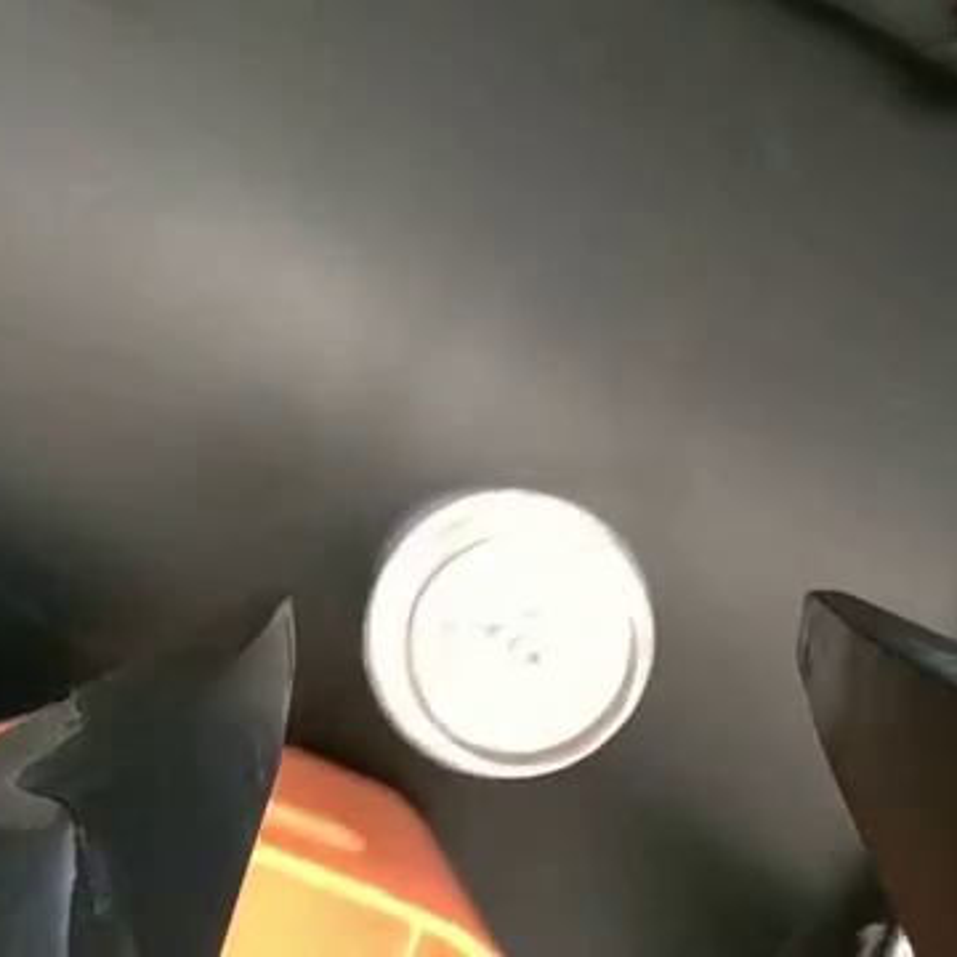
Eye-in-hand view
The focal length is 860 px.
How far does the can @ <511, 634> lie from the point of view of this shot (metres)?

0.189 metres

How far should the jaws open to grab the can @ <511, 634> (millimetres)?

63 millimetres

